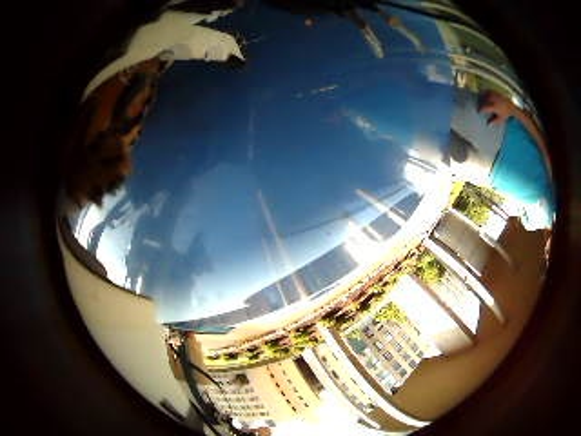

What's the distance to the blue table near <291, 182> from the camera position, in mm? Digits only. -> 112
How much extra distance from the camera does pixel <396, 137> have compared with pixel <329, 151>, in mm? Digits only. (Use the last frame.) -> 32
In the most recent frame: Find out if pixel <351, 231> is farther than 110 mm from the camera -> yes
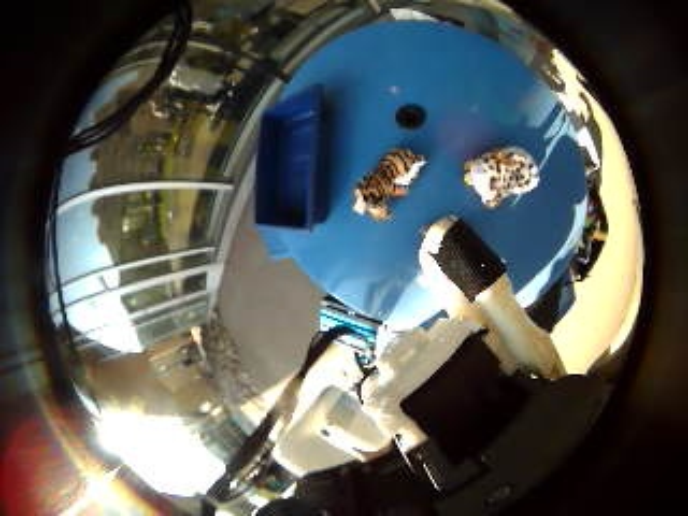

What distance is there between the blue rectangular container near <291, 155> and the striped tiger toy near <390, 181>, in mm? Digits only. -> 358
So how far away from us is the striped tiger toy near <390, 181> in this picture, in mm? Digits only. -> 294
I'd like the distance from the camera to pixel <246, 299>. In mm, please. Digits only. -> 2284
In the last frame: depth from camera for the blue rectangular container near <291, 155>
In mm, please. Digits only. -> 468
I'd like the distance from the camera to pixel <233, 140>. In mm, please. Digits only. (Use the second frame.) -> 1271
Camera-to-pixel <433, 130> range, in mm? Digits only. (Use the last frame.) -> 281
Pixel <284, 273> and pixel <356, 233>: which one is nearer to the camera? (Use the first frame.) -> pixel <284, 273>
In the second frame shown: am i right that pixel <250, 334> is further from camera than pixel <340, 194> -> yes
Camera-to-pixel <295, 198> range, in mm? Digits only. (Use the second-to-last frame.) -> 123
